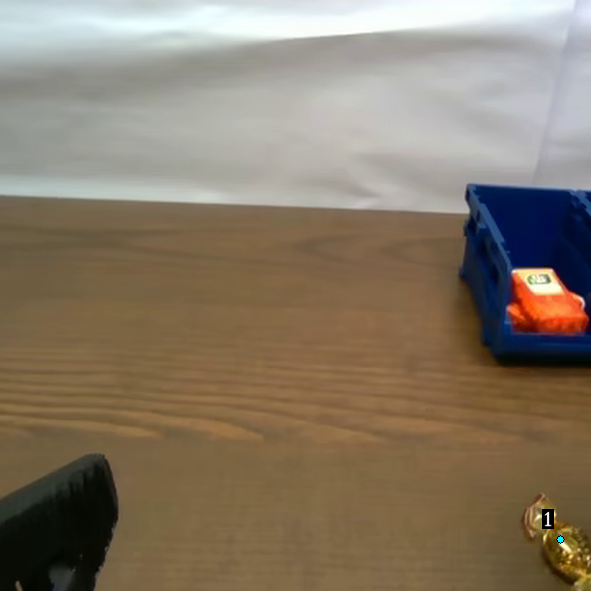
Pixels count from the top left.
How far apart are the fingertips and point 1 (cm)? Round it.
That's about 21 cm.
